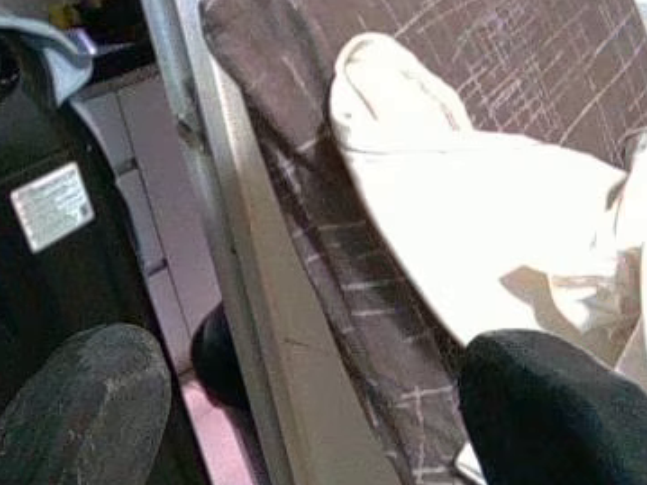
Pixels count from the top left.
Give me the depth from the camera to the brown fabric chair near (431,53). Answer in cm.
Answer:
About 39.6 cm from the camera.
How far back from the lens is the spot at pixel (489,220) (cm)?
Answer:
I'd estimate 34.3 cm.
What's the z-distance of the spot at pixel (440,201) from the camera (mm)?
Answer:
The camera is 330 mm from the spot at pixel (440,201).
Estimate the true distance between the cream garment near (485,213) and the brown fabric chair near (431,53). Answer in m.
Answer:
0.103 m or so.
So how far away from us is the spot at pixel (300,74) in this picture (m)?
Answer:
Approximately 0.337 m.
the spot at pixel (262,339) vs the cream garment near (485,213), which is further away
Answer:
The spot at pixel (262,339), it's more distant.
